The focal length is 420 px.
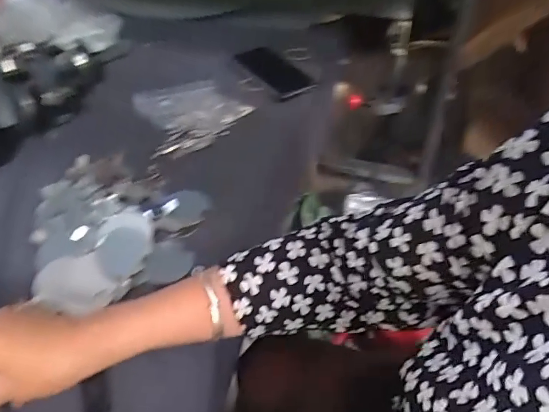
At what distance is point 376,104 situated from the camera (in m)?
1.109

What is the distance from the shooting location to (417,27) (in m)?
1.144

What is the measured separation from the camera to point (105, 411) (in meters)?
0.331

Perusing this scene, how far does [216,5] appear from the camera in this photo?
2.876 ft

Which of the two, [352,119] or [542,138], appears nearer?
[542,138]

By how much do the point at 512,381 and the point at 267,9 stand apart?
80.5cm

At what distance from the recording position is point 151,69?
81.0cm

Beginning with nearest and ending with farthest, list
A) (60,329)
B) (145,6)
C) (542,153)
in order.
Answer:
(542,153) < (60,329) < (145,6)

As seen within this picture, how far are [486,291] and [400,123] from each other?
3.049 ft

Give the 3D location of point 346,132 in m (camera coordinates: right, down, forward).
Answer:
(0.190, -0.196, 1.137)

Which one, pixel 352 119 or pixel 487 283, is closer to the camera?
pixel 487 283

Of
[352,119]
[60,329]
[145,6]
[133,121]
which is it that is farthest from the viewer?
[352,119]

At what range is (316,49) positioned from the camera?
941 mm

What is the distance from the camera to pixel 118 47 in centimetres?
75.4

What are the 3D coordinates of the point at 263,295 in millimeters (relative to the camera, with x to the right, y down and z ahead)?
(-10, 72, 339)

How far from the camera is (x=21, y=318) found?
297 mm

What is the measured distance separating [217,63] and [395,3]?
37.1 centimetres

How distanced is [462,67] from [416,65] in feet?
1.577

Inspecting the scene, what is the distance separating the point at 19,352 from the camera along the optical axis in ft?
0.962

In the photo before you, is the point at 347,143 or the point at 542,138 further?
the point at 347,143

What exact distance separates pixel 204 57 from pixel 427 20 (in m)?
0.667

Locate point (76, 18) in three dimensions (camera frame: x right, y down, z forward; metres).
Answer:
(-0.358, -0.338, 0.745)

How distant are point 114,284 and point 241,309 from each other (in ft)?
0.506
